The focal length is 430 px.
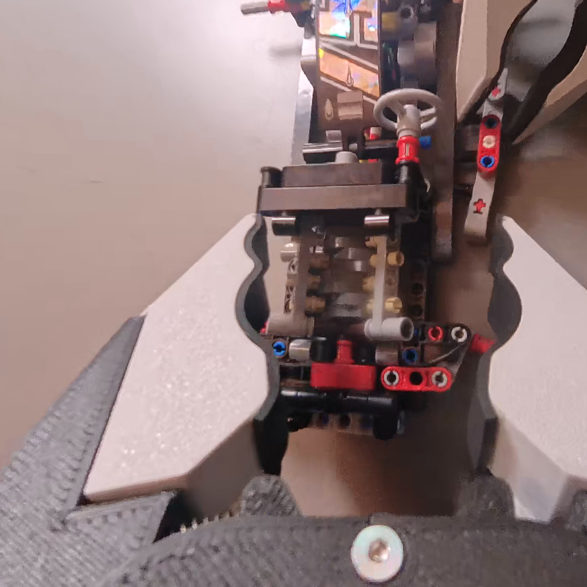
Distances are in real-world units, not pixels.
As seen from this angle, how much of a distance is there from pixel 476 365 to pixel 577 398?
0.314 ft

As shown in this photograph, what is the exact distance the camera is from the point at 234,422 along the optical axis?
0.074 metres

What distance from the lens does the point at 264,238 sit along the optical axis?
0.127 metres

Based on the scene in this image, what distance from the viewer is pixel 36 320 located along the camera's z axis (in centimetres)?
24.9

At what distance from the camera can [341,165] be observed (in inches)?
5.41

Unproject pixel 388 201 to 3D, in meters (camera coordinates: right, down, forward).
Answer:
(0.030, -0.028, 0.128)

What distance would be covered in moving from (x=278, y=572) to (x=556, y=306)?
2.81 inches

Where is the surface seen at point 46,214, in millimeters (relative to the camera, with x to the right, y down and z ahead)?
(-126, -44, 260)

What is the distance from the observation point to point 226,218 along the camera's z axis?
215mm

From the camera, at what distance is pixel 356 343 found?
0.492 feet

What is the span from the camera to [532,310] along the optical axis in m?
0.085

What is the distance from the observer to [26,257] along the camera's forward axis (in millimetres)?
260

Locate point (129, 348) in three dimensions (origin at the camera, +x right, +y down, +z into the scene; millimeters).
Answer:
(-29, 10, 92)

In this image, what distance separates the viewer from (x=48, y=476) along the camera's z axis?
72mm
